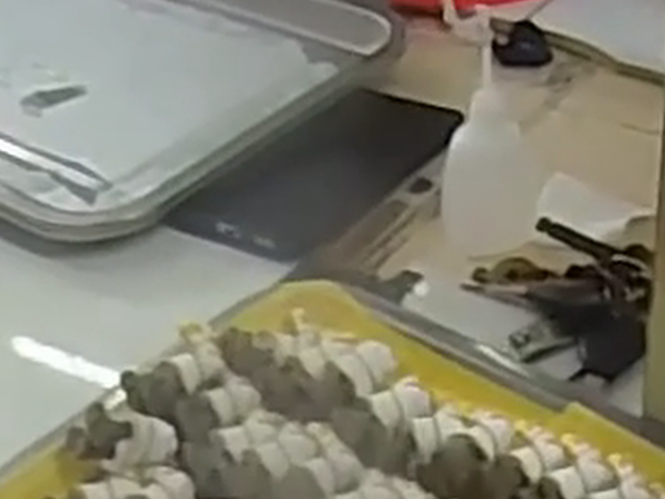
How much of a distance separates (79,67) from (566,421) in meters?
0.42

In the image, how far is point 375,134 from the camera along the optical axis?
785 millimetres

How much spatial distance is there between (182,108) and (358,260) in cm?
17.5

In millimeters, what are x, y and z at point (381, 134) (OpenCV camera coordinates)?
(29, -67, 788)

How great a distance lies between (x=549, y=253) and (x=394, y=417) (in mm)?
149

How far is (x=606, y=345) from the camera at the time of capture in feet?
1.85

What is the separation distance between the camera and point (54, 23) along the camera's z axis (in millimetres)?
875

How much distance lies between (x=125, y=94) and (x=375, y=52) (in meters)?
0.14

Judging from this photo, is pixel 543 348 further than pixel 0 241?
No

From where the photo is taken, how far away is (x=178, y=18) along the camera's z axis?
0.87 m

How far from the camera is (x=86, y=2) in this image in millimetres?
897

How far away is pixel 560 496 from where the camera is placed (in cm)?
47.9

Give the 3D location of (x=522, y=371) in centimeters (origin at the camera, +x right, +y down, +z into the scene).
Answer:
(7.9, 5.1, 55.5)

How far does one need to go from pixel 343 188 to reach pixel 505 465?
31.1 centimetres

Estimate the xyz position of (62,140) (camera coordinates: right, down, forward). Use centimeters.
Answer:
(-14.5, -5.9, 74.5)

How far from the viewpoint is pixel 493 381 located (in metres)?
0.55

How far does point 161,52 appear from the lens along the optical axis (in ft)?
2.72

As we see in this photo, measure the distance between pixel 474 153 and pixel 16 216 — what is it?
0.23m

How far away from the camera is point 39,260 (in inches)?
26.11
